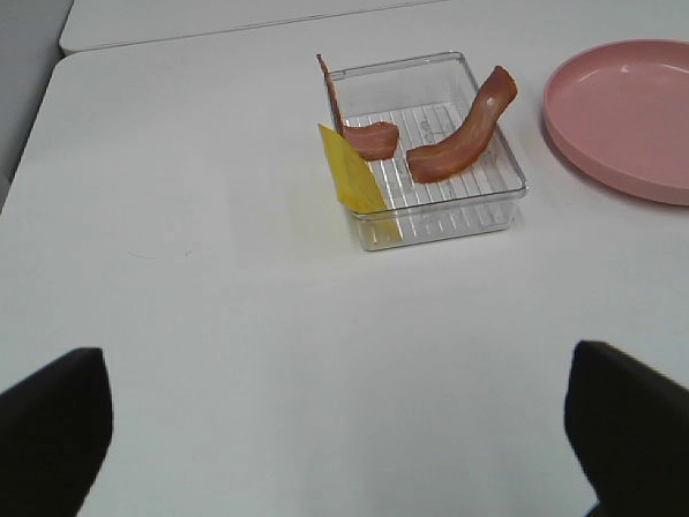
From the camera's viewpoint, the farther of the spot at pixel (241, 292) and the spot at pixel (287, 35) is the spot at pixel (287, 35).
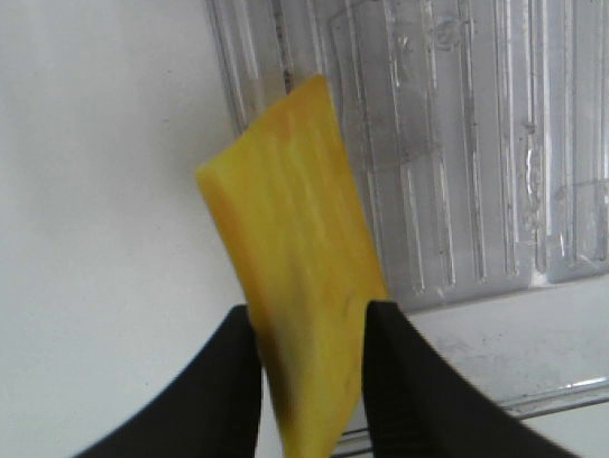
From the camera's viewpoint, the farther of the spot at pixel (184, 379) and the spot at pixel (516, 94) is the spot at pixel (516, 94).
